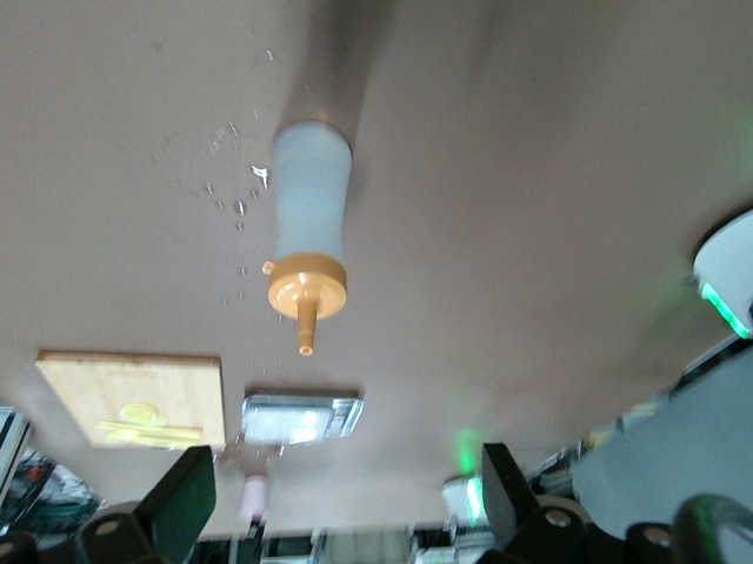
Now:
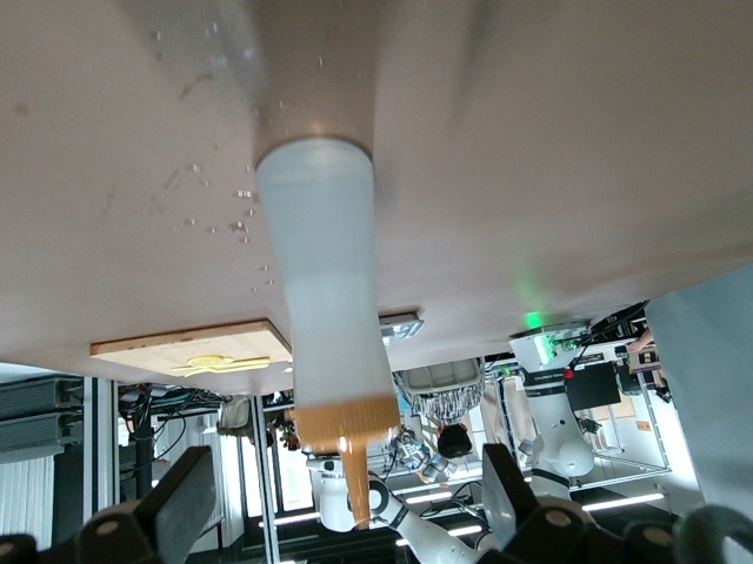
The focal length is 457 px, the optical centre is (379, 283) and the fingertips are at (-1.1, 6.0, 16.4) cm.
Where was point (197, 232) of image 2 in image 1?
[207, 202]
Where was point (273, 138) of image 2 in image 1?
[293, 116]
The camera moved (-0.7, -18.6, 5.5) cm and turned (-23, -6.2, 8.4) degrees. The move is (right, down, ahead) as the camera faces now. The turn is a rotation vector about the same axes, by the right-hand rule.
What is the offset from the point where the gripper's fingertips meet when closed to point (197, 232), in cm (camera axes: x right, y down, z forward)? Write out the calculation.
Same point in image 1: (207, 202)
Lens distortion: small
Without the rotation = (207, 202) rotated by (23, 6.2, -8.4) degrees = (214, 22)
Parallax in y = 22 - 232 = -210 px
Pixels from centre = 22 - 283 = -261 px
Depth = (focal length · move down - pixels from centre · move ahead) / parallax = (457 · (-18.6) - (-261) · 5.5) / (-210) = (-8500.2 - (-1435.5)) / (-210) = -7064.7 / (-210) = 33.6 cm
Right of the camera = (x - centre x) · depth / focal length = (197 - 379) · 33.6 / 457 = -13.4 cm
Down from the camera = (y - centre y) · depth / focal length = (232 - 283) · 33.6 / 457 = -3.7 cm
From the fingertips = (right, down, depth) - fingertips = (-13.4, -3.7, 33.6) - (-1.1, 6.0, 16.4) = (-12.3, -9.7, 17.2) cm
Between the fingers? no
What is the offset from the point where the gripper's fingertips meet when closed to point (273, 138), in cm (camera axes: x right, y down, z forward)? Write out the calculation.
Same point in image 1: (293, 116)
Lens distortion: small
Without the rotation = (293, 116) rotated by (23, 6.2, -8.4) degrees = (283, -120)
Parallax in y = -120 - 138 = -258 px
Pixels from centre = -120 - 283 = -403 px
Depth = (focal length · move down - pixels from centre · move ahead) / parallax = (457 · (-18.6) - (-403) · 5.5) / (-258) = (-8500.2 - (-2216.5)) / (-258) = -6283.7 / (-258) = 24.4 cm
Right of the camera = (x - centre x) · depth / focal length = (273 - 379) · 24.4 / 457 = -5.7 cm
Down from the camera = (y - centre y) · depth / focal length = (138 - 283) · 24.4 / 457 = -7.7 cm
From the fingertips = (right, down, depth) - fingertips = (-5.7, -7.7, 24.4) - (-1.1, 6.0, 16.4) = (-4.6, -13.7, 8.0) cm
Between the fingers? no
